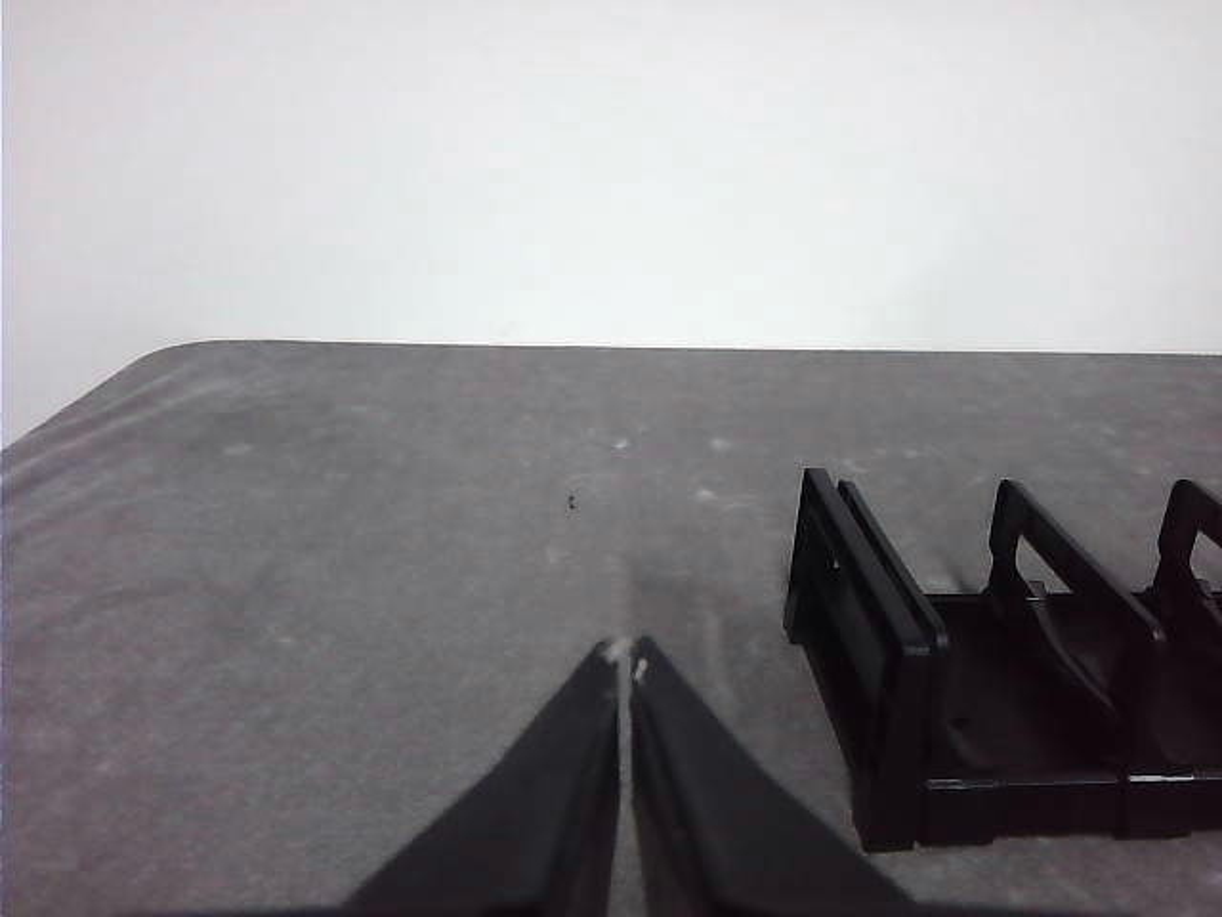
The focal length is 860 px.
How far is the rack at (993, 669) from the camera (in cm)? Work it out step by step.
True size: about 13.5 cm
Edges: (1002, 482), (1002, 835)
Size in the image = 835 - 482 = 353 px
Distance = focal length * true size / size in the image = 860 * 13.5 / 353 = 32.9 cm
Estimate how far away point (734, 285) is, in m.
0.73
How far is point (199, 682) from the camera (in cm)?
34.1
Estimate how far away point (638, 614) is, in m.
0.39
